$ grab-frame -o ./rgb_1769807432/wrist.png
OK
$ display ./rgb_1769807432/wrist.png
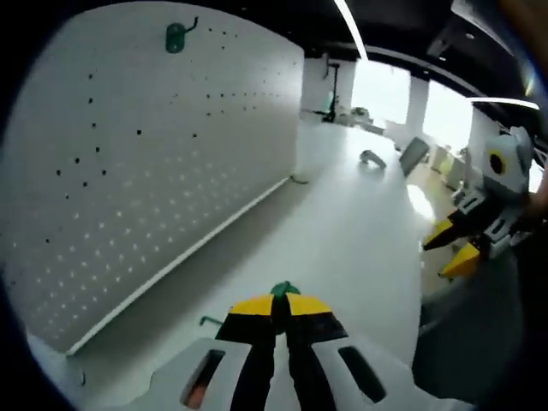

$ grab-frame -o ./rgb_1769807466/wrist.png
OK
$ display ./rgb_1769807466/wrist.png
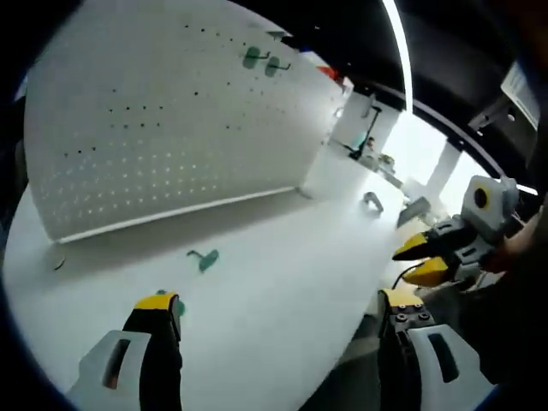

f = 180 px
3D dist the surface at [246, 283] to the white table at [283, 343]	0.109 meters
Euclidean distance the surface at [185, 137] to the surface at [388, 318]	0.323 meters
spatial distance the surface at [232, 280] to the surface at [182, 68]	0.326 meters
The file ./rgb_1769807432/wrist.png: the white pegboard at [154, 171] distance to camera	0.179 meters
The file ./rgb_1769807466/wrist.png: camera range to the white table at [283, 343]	0.199 meters
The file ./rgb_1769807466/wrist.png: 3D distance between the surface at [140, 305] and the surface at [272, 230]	0.334 meters
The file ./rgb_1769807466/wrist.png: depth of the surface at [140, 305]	0.070 meters
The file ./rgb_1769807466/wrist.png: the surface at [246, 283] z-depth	0.265 meters
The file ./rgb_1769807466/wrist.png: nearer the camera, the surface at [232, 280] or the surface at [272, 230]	the surface at [232, 280]
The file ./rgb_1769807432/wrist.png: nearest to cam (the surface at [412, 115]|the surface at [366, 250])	the surface at [366, 250]
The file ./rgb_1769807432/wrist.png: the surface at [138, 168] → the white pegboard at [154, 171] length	0.023 meters
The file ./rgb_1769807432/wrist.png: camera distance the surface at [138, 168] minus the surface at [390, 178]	-0.434 meters
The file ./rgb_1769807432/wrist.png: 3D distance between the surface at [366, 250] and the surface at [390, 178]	0.445 meters
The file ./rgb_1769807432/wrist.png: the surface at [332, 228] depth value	0.348 meters
